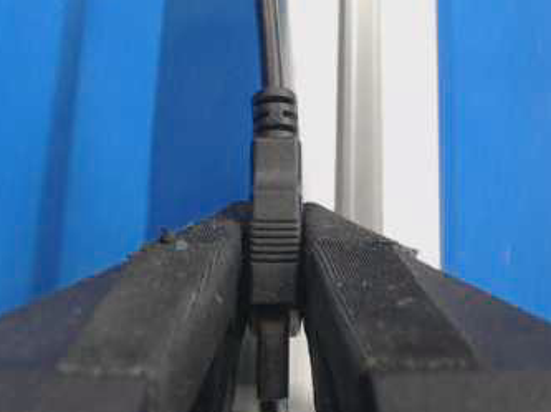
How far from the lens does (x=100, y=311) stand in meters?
0.092

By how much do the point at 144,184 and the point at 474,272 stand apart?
0.067 metres

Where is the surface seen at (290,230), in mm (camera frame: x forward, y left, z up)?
(144, -2, -3)

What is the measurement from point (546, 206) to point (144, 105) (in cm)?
8.4

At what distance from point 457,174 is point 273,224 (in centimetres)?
8.1

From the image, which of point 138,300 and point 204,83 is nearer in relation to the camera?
point 138,300

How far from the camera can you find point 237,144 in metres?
0.210

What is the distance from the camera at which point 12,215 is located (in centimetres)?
20.1

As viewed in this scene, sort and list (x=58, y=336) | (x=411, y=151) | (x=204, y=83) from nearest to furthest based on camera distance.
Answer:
(x=58, y=336), (x=411, y=151), (x=204, y=83)

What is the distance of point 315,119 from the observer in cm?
19.4

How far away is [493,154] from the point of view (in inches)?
8.55

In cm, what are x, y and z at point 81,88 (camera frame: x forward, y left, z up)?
(21.2, 3.9, 2.4)

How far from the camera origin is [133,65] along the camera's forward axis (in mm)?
215

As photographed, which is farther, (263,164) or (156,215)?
(156,215)

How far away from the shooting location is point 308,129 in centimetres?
19.3

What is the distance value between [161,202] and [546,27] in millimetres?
93

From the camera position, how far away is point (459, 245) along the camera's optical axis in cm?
20.9

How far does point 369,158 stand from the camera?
0.632ft

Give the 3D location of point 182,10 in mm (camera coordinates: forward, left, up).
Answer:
(220, 19, 41)

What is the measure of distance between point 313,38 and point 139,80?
0.038 metres

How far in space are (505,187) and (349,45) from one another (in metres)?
0.044

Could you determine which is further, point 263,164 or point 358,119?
point 358,119

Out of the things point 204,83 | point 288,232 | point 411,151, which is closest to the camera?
point 288,232
